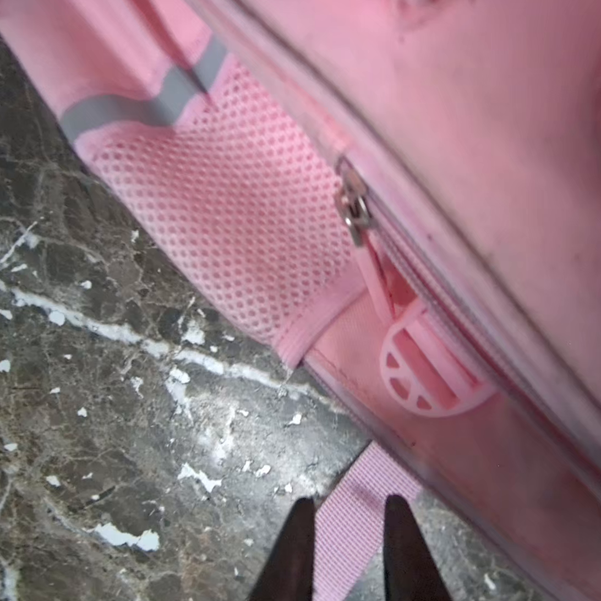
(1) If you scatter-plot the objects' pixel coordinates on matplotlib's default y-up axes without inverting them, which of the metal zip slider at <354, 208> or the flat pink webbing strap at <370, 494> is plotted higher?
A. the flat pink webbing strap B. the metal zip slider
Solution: A. the flat pink webbing strap
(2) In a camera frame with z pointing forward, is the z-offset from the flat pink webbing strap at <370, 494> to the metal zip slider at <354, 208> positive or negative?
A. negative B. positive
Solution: A. negative
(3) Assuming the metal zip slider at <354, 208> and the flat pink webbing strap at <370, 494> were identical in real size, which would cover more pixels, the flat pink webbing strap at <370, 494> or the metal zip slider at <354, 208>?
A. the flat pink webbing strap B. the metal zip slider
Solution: B. the metal zip slider
